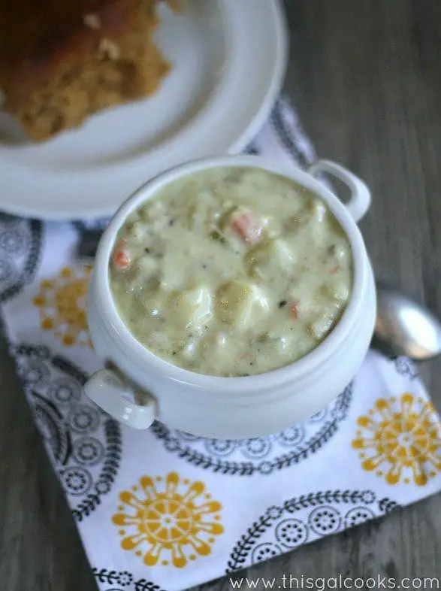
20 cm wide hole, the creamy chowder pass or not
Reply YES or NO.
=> YES
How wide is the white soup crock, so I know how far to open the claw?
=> 12.3 cm
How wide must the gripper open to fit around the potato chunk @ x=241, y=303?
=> 2.1 cm
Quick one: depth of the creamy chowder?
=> 47.9 cm
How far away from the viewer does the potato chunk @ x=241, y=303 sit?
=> 46.5 cm
